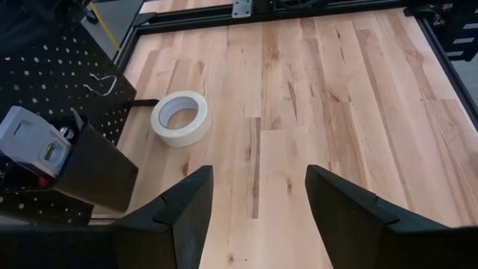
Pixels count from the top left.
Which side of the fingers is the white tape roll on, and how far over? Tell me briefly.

Best guess: 131 millimeters to the left.

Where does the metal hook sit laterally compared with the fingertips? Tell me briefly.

Probably 270 millimeters to the left.

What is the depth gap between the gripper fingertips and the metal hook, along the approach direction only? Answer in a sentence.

The metal hook is 332 millimeters ahead.

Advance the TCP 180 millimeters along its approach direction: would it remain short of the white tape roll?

yes

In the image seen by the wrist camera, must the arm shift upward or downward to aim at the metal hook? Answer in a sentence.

Nudge it up.

